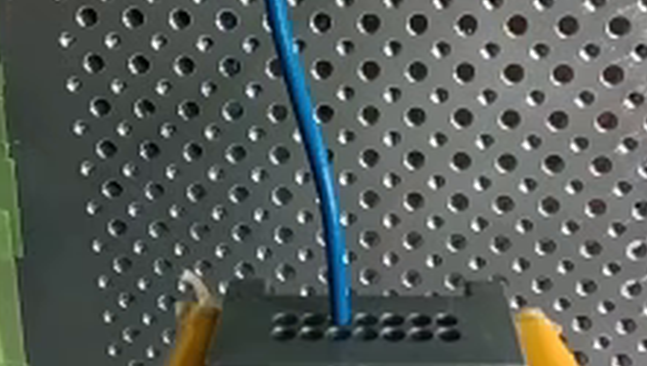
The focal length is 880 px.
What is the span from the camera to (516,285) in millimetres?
403

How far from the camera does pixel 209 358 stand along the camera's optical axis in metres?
0.12

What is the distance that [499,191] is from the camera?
0.39 metres

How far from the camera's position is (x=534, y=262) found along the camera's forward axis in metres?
0.40

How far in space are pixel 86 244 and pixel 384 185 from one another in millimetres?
148

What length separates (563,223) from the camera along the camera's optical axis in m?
0.39

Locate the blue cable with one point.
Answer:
(297, 83)

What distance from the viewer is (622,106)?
1.193 feet

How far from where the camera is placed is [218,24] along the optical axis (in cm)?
37.4

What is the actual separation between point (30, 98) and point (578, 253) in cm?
25.4

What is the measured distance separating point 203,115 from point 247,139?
2.2 centimetres

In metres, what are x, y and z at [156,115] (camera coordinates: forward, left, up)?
(0.394, 0.074, 0.030)

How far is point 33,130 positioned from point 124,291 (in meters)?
0.09

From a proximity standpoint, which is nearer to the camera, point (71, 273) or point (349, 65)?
point (349, 65)

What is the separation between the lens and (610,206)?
38.1 cm

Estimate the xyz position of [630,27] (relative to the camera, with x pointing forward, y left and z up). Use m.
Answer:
(0.352, -0.123, 0.062)

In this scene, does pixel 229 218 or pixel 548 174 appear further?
pixel 229 218

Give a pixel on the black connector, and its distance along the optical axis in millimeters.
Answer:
[367, 349], 118 millimeters

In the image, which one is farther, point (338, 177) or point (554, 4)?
point (338, 177)
